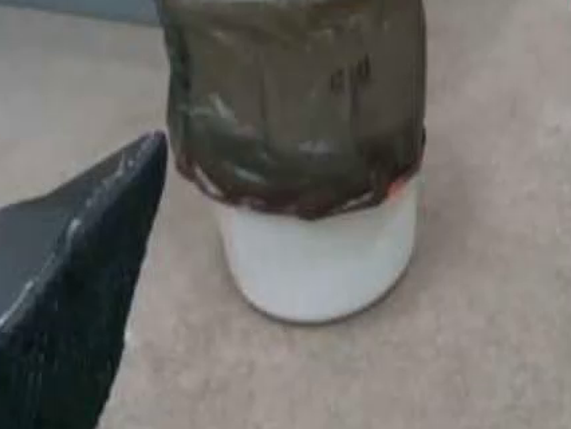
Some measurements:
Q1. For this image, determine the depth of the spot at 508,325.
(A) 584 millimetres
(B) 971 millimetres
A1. A

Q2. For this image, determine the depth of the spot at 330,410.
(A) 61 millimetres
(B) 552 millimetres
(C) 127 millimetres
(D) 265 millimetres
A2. B

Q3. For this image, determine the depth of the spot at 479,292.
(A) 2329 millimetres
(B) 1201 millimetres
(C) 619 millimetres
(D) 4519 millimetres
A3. C

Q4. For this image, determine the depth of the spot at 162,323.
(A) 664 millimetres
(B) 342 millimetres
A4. A

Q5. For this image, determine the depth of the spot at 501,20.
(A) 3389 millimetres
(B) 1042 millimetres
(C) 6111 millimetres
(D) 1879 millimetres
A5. B

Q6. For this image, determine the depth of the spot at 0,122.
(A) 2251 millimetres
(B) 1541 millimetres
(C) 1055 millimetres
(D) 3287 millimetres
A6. C

